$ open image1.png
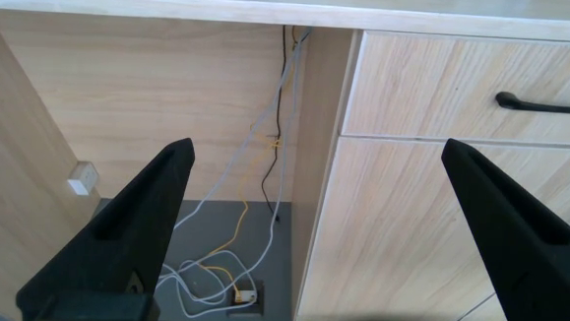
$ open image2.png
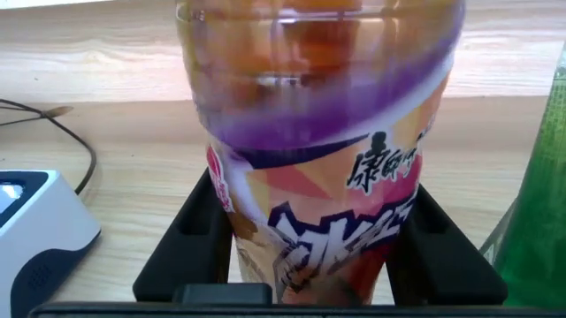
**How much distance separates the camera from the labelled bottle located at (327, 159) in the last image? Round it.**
Close to 6 centimetres.

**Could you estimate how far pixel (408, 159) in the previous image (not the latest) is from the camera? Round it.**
I'd say 37 centimetres.

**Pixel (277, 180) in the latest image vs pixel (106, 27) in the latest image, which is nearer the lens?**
Pixel (277, 180) in the latest image, I think.

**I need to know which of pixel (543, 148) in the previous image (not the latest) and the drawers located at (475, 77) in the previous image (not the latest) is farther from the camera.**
It would be pixel (543, 148) in the previous image (not the latest).

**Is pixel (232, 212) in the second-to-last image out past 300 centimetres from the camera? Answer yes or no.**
No

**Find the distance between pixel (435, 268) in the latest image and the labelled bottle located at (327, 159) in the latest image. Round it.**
I get 4 centimetres.

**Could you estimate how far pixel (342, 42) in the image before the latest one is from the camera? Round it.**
It's about 38 centimetres away.

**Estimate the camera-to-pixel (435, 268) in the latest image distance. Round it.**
7 centimetres, roughly.

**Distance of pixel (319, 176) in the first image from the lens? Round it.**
Approximately 48 centimetres.

